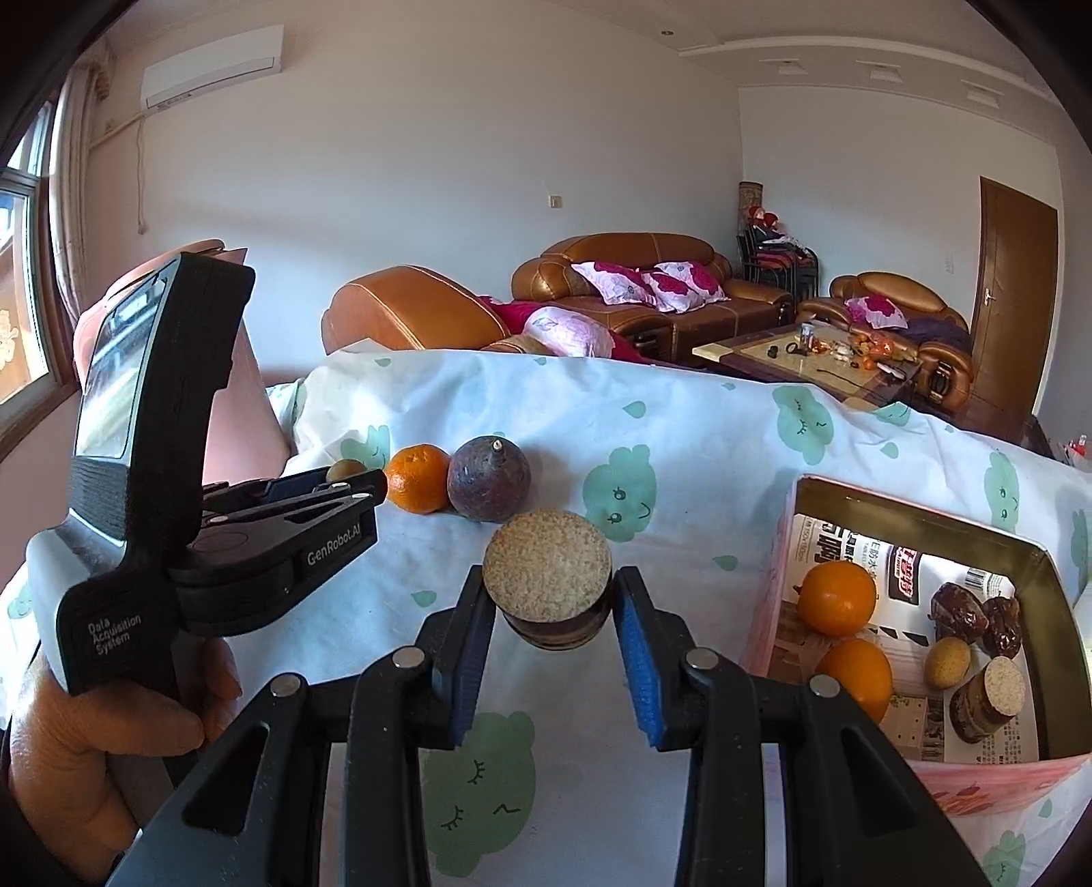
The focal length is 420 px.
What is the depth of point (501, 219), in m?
2.279
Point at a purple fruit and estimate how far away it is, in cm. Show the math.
Location: (486, 472)
Edges: (489, 435), (489, 521)
Apparent size = 521 − 435 = 86 px
Physical size ≈ 4.9 cm
Depth = focal length × physical size / apparent size = 420 × 4.9 / 86 = 23.9 cm
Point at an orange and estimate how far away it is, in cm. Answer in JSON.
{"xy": [836, 604], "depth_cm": 14.7}
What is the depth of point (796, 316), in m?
2.952
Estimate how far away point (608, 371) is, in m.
0.279
